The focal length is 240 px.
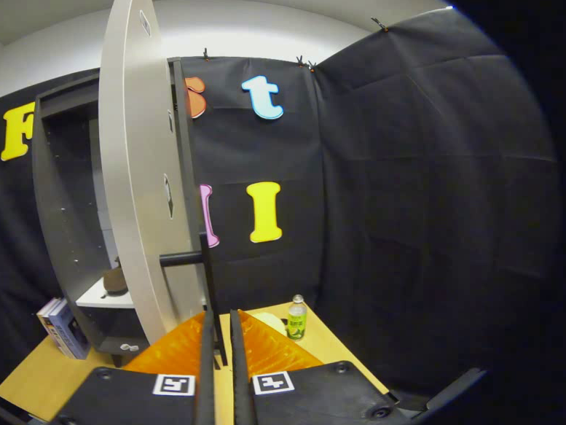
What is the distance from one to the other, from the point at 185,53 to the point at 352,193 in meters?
1.150

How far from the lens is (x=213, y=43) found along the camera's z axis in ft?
3.045

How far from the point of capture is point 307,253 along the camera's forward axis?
1.278 meters

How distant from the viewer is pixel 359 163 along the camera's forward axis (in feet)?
3.466

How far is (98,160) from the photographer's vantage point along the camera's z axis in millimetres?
591

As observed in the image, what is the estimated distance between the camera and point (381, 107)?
0.865 m

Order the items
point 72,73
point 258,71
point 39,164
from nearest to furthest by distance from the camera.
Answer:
point 39,164
point 72,73
point 258,71

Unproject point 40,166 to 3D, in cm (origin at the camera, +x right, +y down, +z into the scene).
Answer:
(-52.2, -12.3, 31.2)

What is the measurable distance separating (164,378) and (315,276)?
52.90 inches

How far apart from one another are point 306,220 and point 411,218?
553mm

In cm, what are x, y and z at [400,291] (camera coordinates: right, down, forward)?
(53.2, 37.4, 89.7)

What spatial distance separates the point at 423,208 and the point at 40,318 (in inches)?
53.64

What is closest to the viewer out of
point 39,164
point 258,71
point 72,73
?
point 39,164

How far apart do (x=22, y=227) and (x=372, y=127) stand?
5.204 ft

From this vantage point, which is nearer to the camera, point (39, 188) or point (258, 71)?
point (39, 188)

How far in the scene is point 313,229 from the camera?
126.8cm

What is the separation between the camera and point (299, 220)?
1221 mm

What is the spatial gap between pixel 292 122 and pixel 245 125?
0.258m

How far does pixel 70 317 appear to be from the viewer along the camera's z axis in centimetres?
44.8

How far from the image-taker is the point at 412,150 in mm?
798

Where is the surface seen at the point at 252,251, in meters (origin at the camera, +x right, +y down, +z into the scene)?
(-0.143, 0.214, 1.135)

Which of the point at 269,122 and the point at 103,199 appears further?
the point at 269,122
